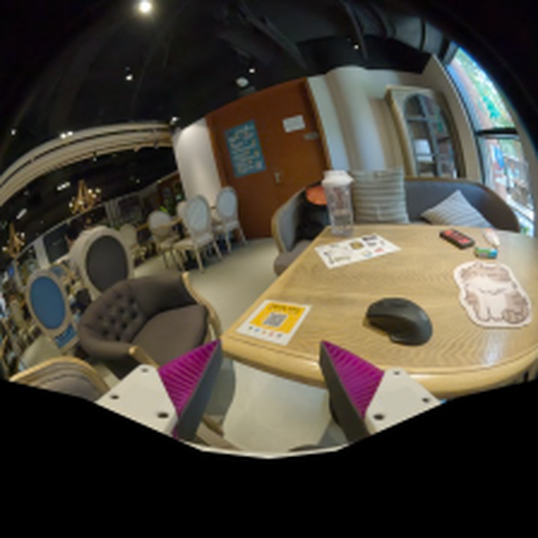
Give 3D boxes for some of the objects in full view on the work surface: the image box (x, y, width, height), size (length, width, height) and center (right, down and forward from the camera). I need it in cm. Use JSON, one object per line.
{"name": "black computer mouse", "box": [367, 298, 65, 48], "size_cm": [10.3, 4.5, 4.0], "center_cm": [19.0, 7.7, 25.0]}

